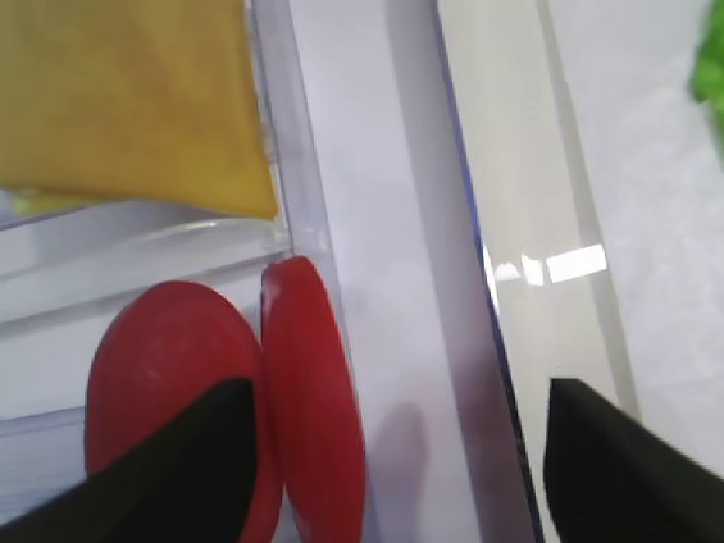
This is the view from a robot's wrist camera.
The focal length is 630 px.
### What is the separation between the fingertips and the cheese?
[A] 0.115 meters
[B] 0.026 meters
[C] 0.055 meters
[A]

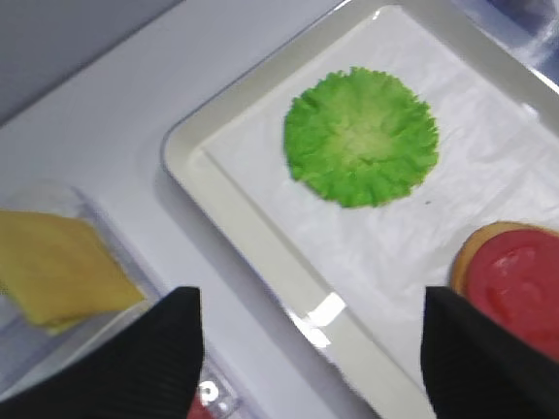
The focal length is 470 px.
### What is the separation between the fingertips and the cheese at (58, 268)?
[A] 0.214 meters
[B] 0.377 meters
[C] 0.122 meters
[A]

